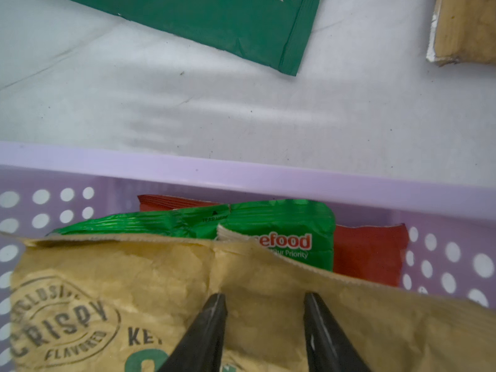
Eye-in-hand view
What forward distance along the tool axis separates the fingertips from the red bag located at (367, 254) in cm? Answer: 4.2
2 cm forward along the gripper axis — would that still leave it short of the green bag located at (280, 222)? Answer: Yes
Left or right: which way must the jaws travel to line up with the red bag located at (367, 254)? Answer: right
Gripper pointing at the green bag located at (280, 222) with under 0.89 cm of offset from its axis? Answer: No
